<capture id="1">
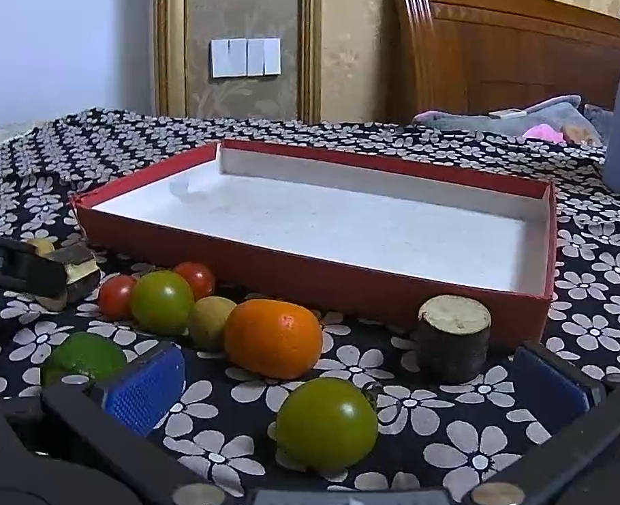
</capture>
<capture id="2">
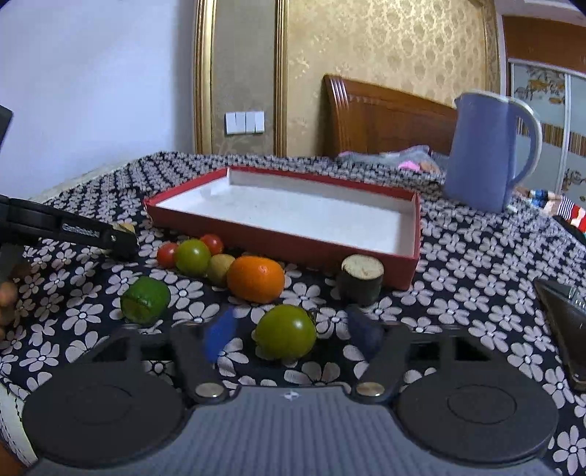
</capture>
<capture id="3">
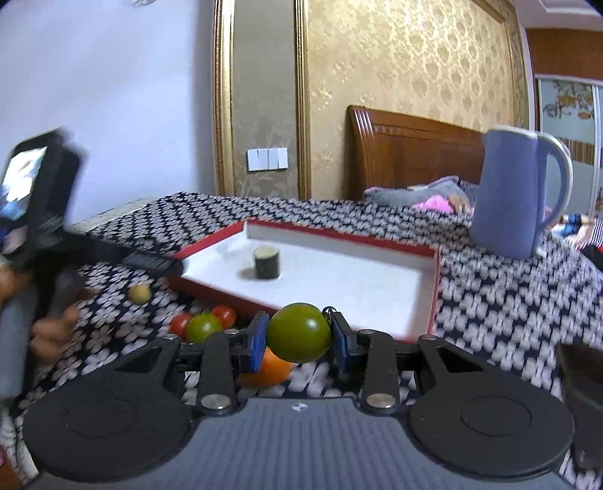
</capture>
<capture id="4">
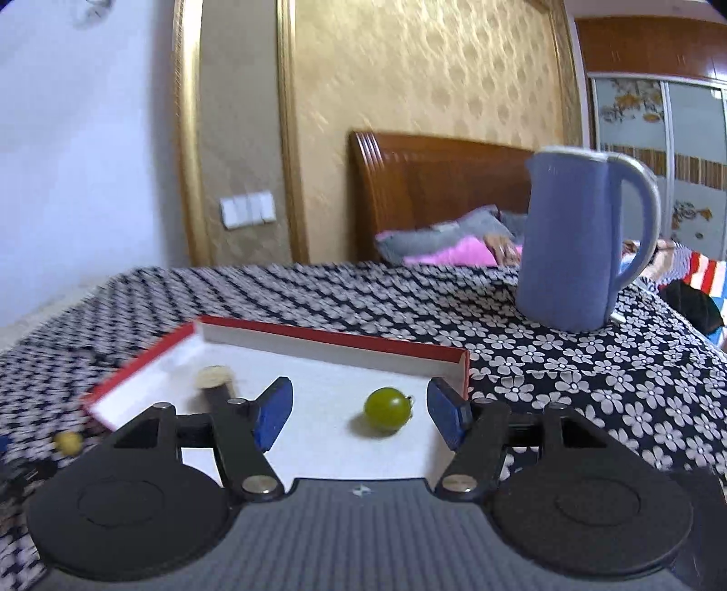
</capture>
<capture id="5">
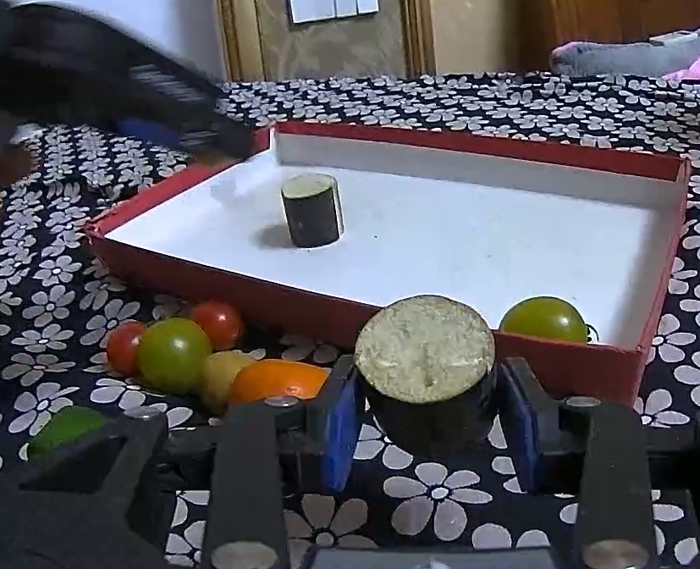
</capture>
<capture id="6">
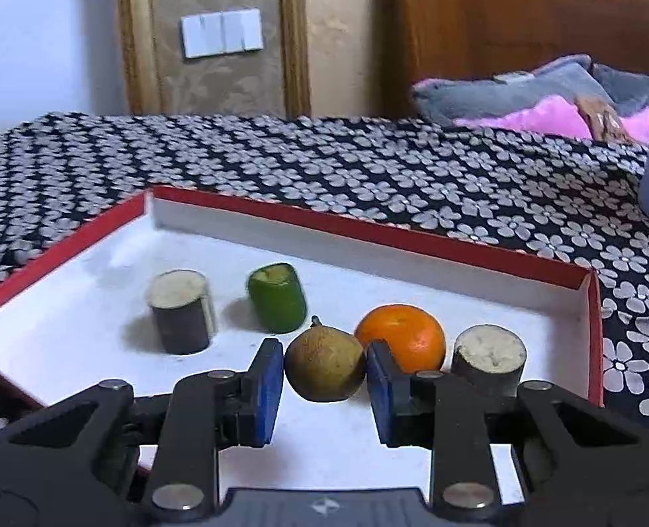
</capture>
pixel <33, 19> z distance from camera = 81.3 cm
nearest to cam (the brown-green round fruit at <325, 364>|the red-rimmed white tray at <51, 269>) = the brown-green round fruit
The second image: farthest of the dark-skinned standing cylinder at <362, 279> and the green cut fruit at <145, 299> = the dark-skinned standing cylinder
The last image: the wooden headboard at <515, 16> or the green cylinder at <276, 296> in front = the green cylinder
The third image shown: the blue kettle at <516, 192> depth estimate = 37.0 cm
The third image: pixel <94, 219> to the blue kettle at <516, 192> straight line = 107.7 cm
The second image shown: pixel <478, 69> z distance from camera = 167.1 cm
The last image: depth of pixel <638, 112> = 114.9 cm
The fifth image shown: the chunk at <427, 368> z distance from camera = 12.5 cm
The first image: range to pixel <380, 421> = 19.0 cm
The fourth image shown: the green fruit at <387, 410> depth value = 24.1 cm
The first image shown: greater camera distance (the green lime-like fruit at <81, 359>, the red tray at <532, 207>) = the red tray
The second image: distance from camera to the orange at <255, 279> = 18.8 cm
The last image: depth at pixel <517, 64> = 123.6 cm
